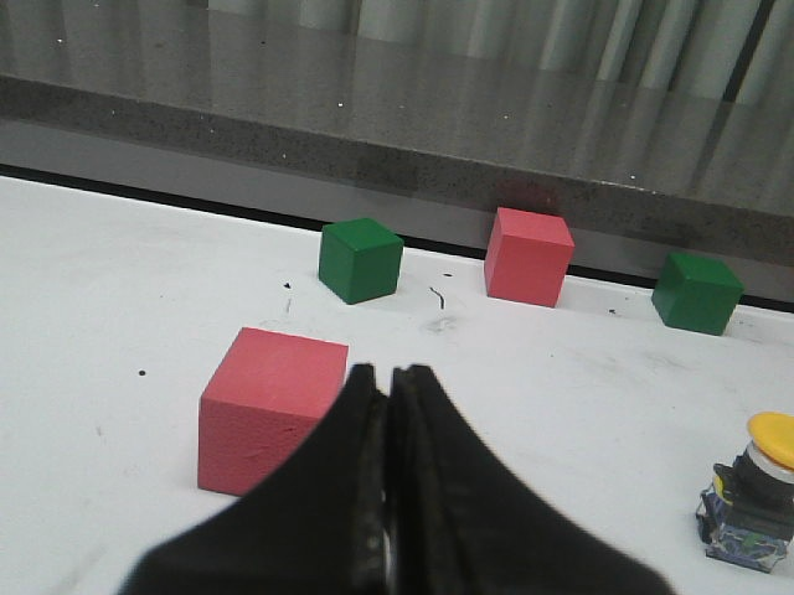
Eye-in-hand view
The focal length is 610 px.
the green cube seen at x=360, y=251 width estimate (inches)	2.6
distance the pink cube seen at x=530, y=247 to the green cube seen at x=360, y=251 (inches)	5.6
